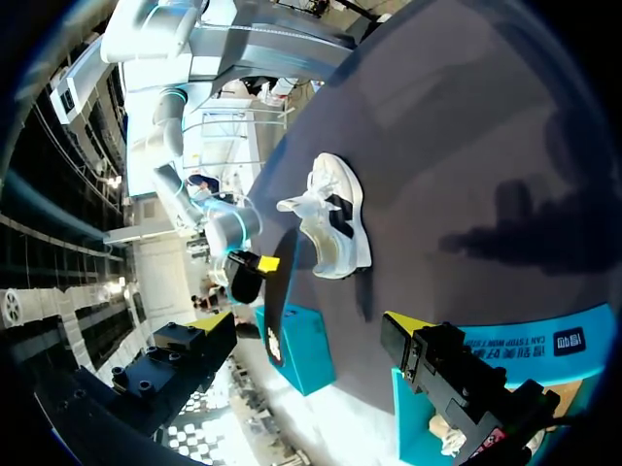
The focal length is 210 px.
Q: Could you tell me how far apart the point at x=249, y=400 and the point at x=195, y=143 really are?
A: My estimate is 7.98 meters.
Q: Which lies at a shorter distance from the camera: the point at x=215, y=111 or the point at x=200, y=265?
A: It's the point at x=215, y=111.
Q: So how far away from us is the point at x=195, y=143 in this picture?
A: 2.92 meters or so.
